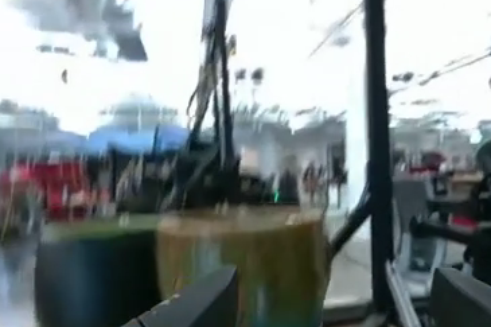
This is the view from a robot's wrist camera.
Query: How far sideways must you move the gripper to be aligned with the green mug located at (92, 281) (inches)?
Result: left 5.8
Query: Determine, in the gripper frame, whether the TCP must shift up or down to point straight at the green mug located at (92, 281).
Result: down
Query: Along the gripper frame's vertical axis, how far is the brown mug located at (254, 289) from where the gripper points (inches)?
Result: down 2.4
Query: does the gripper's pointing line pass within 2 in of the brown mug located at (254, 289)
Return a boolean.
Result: False
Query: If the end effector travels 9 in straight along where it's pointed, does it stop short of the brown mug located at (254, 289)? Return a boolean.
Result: False
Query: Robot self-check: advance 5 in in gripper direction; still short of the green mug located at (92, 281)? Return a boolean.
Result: True
